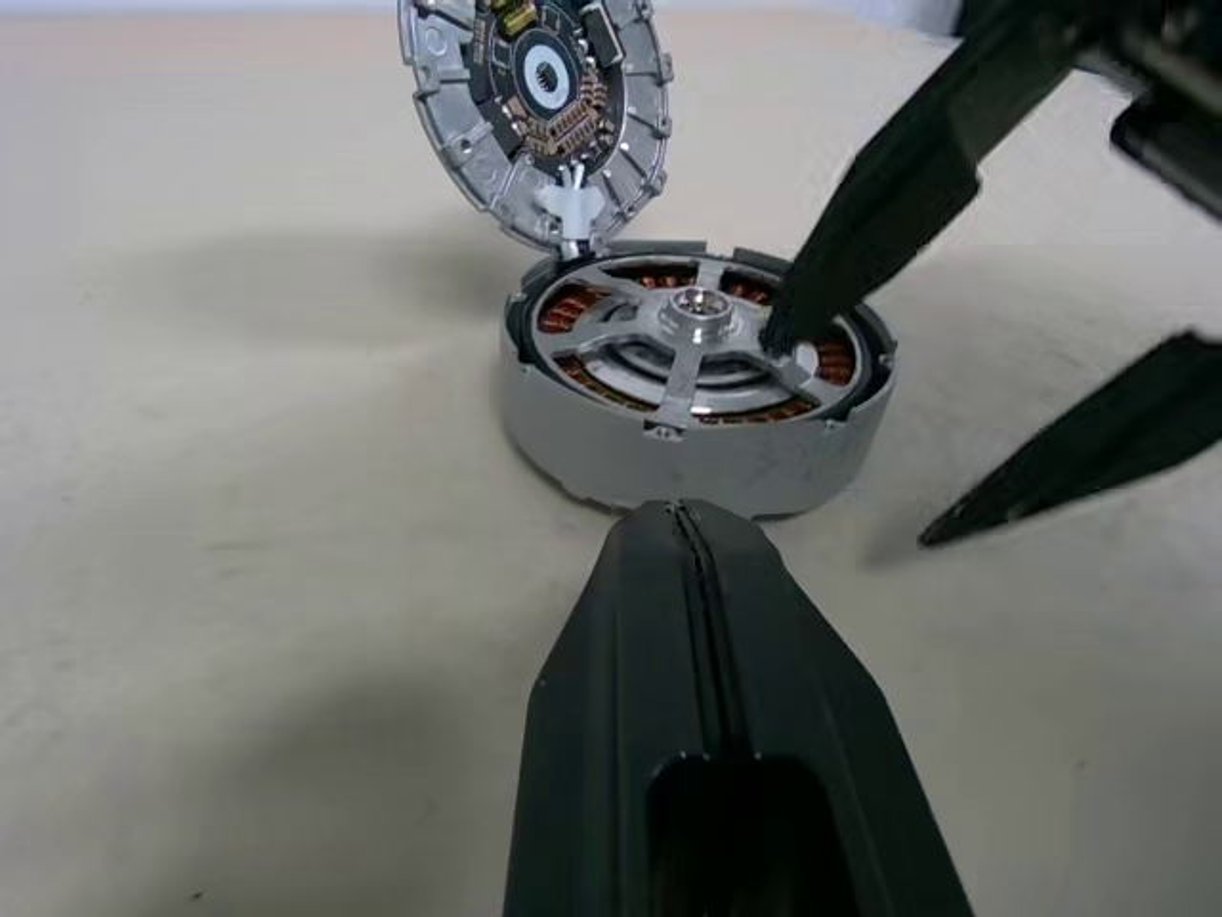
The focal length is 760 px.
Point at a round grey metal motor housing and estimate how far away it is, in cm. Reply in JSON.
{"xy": [642, 392], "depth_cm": 15.8}
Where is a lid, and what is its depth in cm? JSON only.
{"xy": [541, 96], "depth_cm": 19.6}
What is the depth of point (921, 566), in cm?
15.5
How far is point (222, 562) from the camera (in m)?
0.14
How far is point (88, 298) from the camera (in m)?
0.21
